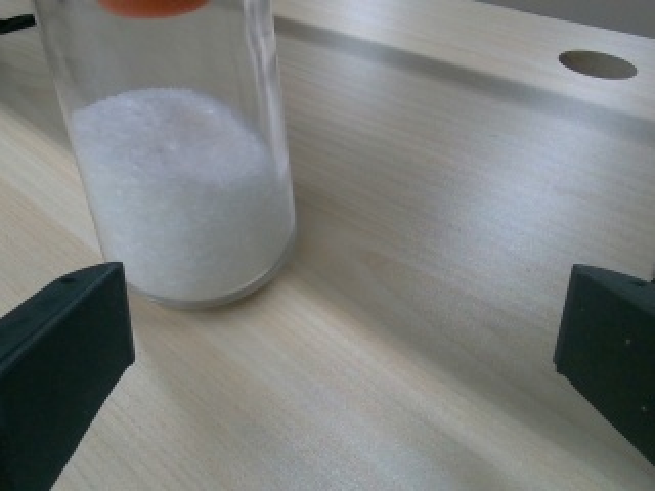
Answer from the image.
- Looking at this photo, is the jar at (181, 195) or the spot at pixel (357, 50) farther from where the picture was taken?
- The spot at pixel (357, 50)
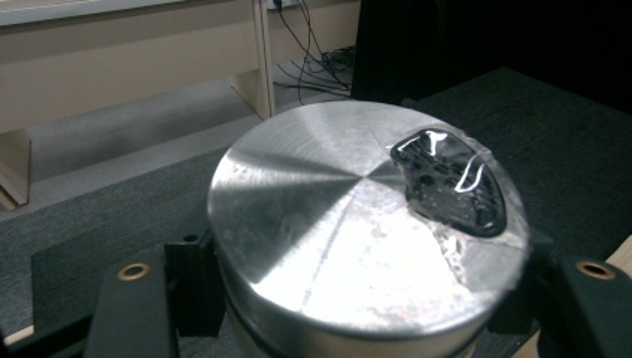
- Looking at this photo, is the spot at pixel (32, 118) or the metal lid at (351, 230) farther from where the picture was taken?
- The spot at pixel (32, 118)
